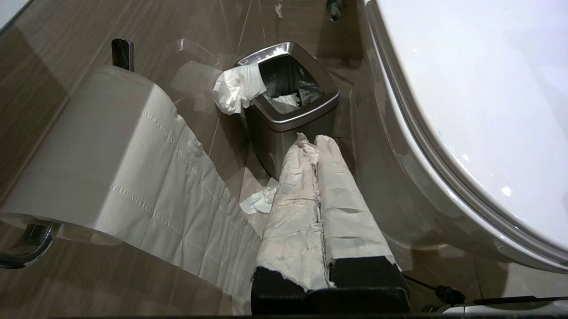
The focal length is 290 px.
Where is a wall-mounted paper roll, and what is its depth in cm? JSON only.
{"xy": [121, 180], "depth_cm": 16.3}
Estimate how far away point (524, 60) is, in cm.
40.5
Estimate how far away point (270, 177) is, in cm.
84.3
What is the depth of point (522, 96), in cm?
37.4
